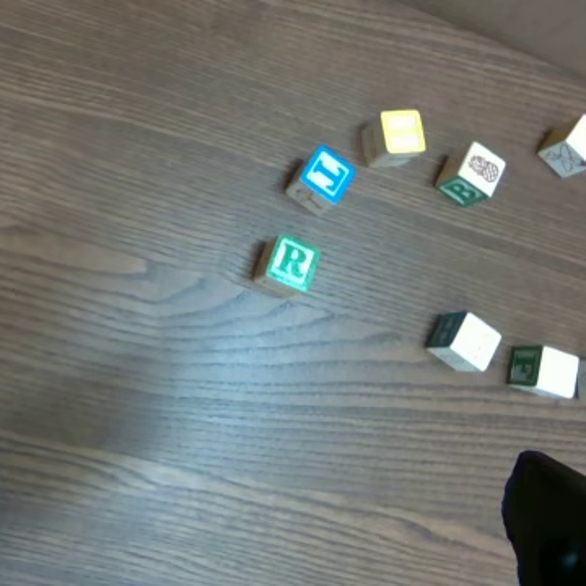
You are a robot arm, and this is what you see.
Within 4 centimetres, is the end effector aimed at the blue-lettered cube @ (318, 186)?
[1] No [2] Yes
[1] No
